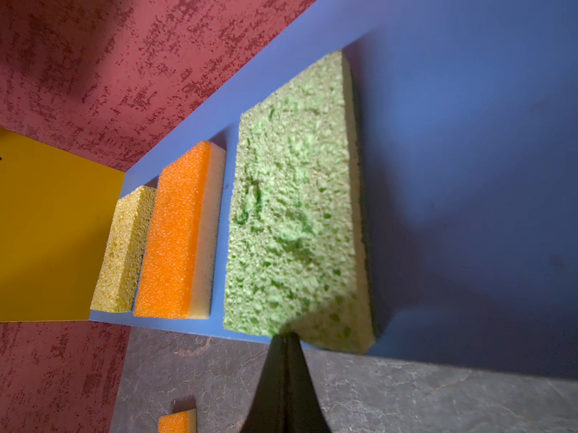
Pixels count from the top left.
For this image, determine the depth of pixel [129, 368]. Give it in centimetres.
50.6 cm
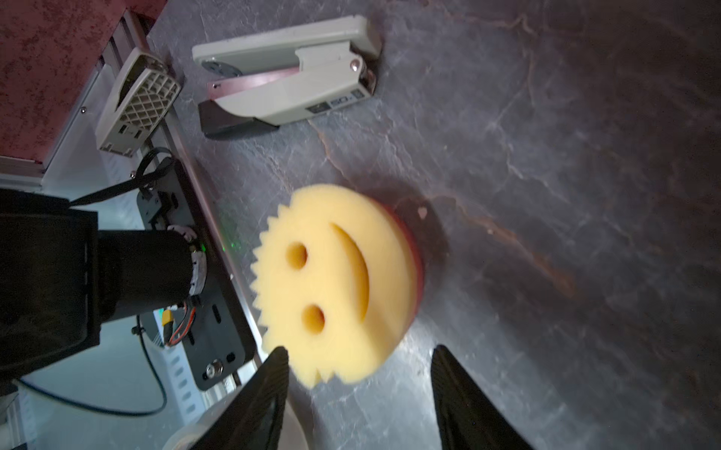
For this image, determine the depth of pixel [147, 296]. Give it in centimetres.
18.1 cm
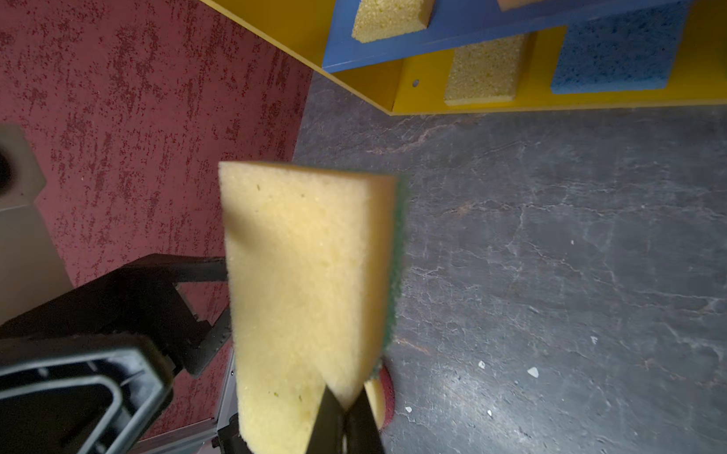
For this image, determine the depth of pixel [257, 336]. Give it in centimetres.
10.5 cm
